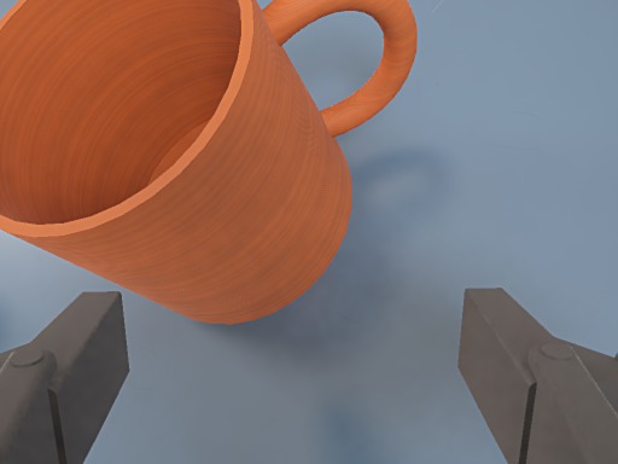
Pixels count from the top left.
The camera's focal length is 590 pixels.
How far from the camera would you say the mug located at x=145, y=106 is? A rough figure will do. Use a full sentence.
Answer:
The distance from the camera to the mug located at x=145, y=106 is 0.22 m.
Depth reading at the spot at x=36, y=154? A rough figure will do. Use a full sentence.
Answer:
The distance from the camera to the spot at x=36, y=154 comes out to 0.18 m.
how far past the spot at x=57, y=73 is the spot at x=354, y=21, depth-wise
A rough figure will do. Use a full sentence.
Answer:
The difference in camera distance, the spot at x=354, y=21 minus the spot at x=57, y=73, is 0.05 m.
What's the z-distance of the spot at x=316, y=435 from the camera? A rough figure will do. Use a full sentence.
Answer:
Relative to the camera, the spot at x=316, y=435 sits at a depth of 0.18 m.
